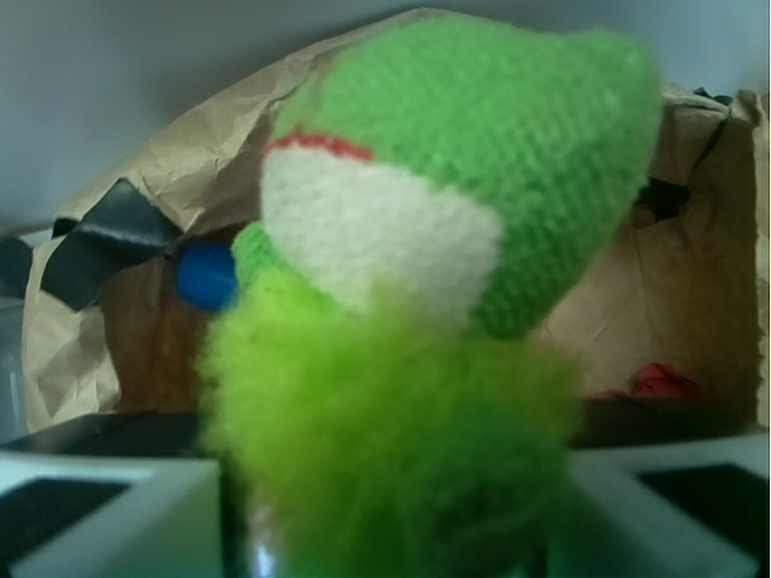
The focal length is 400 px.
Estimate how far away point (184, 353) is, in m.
0.22
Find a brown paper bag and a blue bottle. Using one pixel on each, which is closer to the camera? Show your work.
Brown paper bag: at (157, 182), depth ≈ 11.0 cm
Blue bottle: at (207, 276), depth ≈ 19.0 cm
Depths: 11.0 < 19.0
Closer: brown paper bag
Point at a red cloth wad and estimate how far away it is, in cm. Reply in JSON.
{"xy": [657, 382], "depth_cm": 16.1}
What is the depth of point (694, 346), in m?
0.17
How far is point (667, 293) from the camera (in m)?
0.18
